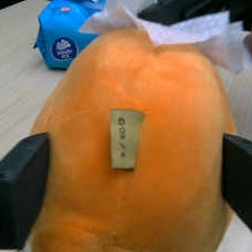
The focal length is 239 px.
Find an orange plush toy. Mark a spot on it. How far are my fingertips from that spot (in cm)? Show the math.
Where the fingertips would meet: pixel (131, 147), depth ~ 11.4 cm
Orange plush toy: pixel (131, 137), depth ~ 7.8 cm
Ahead = object depth - fingertip depth = 7.8 - 11.4 = -3.6 cm
Right of the fingertips ~ -0.3 cm
Down from the fingertips ~ -0.6 cm
Total distance = sqrt(ahead**2 + right**2 + down**2) = sqrt((-3.6)**2 + (-0.3)**2 + (-0.6)**2) = 3.7 cm
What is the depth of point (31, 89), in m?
0.290
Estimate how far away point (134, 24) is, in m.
0.113
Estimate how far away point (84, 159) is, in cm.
8.1
